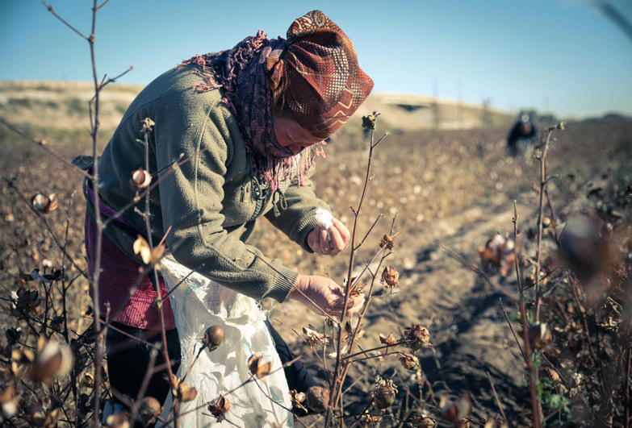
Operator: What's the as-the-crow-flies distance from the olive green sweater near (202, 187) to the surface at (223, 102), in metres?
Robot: It comes to 0.174 meters.
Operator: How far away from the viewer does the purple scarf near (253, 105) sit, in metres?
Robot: Roughly 0.970 meters from the viewpoint.
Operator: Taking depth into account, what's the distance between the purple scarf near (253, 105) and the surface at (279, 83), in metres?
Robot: That's roughly 0.065 meters.
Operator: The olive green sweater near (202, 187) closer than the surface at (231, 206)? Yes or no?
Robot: Yes
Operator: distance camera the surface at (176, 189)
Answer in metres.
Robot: 0.892 meters.
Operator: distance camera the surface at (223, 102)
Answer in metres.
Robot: It's roughly 0.966 meters from the lens.
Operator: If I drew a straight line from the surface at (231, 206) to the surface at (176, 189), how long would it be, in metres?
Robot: About 0.185 meters, straight-line.
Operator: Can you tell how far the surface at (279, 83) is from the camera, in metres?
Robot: About 0.960 meters from the camera.
